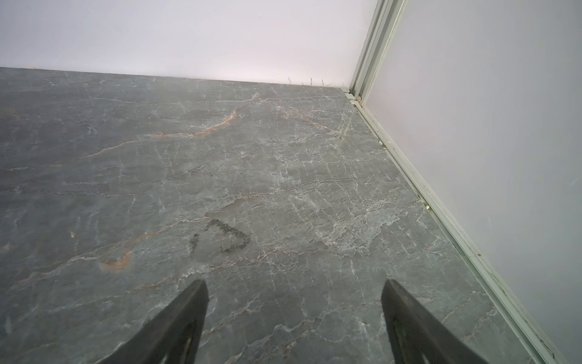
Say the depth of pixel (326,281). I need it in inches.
About 6.8 inches from the camera.

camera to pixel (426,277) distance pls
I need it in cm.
I'd estimate 18.8 centimetres.

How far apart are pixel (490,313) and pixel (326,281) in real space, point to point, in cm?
roughly 14.5 centimetres

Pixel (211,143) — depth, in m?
I'd estimate 0.259 metres.

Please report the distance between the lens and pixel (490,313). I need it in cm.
That's 17.6 centimetres.

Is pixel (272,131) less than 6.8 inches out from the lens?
no

